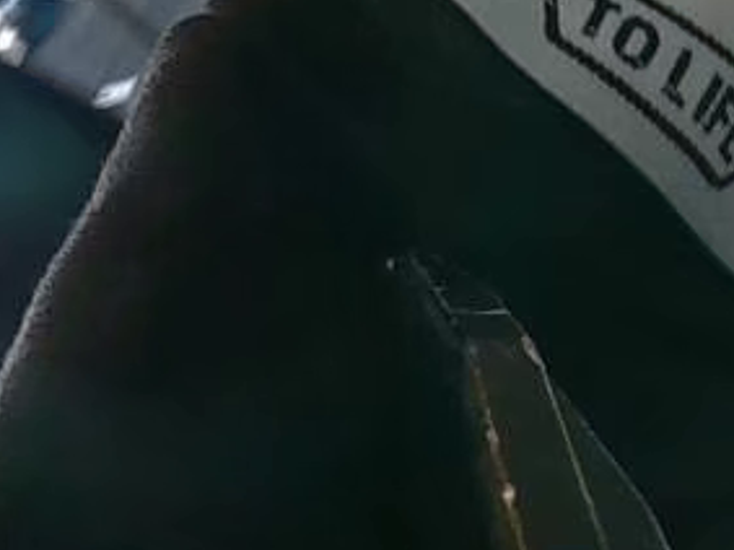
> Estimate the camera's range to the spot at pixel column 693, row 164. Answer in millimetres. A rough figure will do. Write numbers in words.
one hundred twenty-four millimetres
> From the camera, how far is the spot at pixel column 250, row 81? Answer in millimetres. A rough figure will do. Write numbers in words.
one hundred seven millimetres
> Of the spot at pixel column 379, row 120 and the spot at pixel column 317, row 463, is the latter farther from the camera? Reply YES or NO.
NO
